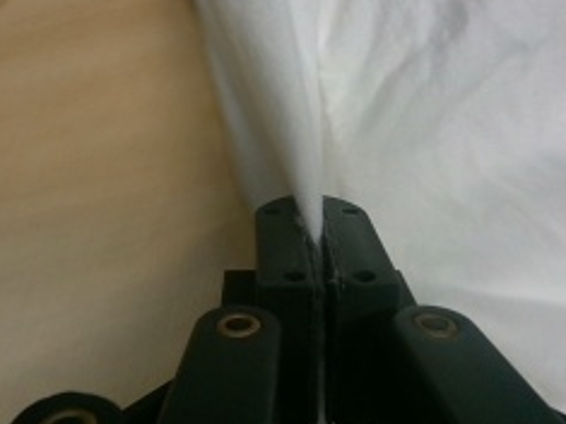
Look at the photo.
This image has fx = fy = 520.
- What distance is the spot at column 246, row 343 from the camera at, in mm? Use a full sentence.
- Relative to the camera, the spot at column 246, row 343 sits at a depth of 68 millimeters.
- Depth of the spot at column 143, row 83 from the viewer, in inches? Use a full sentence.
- The spot at column 143, row 83 has a depth from the camera of 5.3 inches.
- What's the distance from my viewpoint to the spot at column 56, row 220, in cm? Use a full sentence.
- Along the camera's viewing axis, the spot at column 56, row 220 is 11.2 centimeters out.
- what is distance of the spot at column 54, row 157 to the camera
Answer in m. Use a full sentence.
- From where the picture was taken, the spot at column 54, row 157 is about 0.120 meters away.
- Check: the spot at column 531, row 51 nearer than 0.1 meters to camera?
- No
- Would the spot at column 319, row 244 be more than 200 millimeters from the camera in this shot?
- No
